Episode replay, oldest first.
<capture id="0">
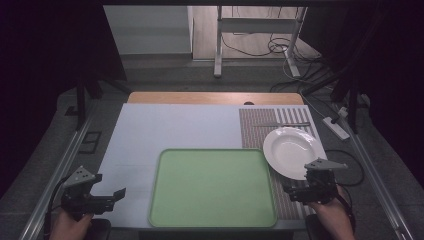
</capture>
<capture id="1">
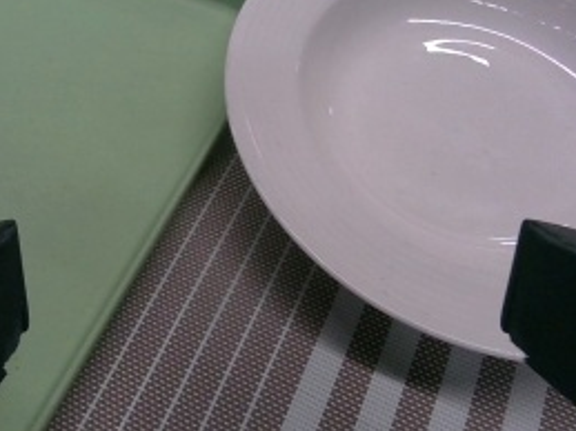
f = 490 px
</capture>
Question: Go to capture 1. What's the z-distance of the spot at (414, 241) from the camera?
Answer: 19.3 centimeters

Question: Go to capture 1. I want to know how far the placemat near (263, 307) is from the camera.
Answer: 18.7 centimeters

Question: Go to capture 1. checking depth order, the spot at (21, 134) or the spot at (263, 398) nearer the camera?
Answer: The spot at (263, 398)

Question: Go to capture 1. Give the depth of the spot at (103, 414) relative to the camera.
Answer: 16.3 centimeters

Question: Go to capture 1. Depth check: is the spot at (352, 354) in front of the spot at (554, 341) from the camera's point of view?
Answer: No

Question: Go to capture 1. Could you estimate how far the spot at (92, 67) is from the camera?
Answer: 22.5 centimeters

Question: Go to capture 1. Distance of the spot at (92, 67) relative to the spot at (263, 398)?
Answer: 17.1 centimeters

